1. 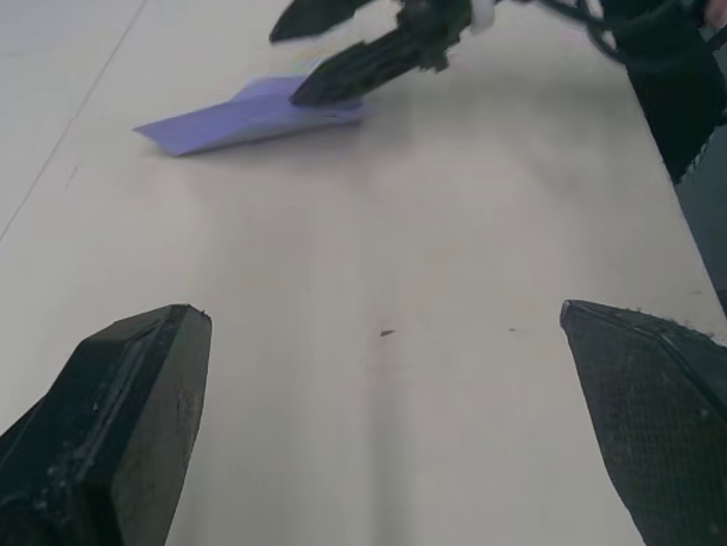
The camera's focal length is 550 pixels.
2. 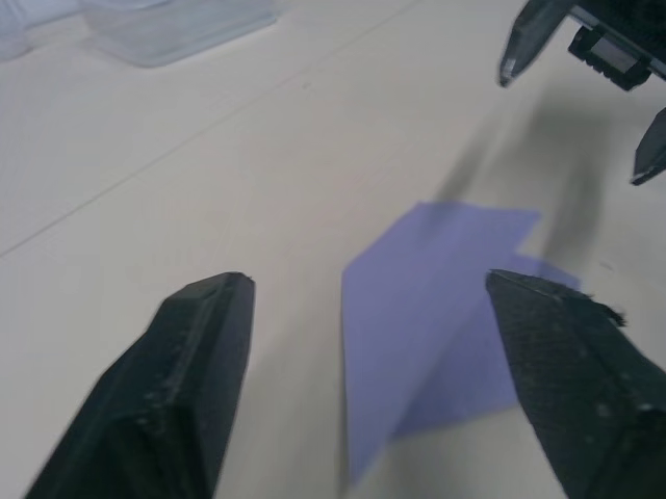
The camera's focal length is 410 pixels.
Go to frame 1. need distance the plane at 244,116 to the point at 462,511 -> Roughly 239 mm.
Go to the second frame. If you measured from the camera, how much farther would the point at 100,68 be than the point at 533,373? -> Roughly 319 mm.
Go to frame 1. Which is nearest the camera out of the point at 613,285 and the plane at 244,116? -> The point at 613,285.
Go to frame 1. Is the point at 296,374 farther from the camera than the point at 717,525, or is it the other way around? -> The point at 296,374.
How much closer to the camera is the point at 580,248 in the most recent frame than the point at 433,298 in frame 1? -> 56 mm.
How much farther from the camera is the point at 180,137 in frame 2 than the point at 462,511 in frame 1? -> 98 mm.
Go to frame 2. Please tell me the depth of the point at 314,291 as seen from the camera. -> Roughly 194 mm.
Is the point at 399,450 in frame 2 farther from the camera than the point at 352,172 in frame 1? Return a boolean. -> False
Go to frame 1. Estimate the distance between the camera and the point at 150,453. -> Roughly 65 mm.
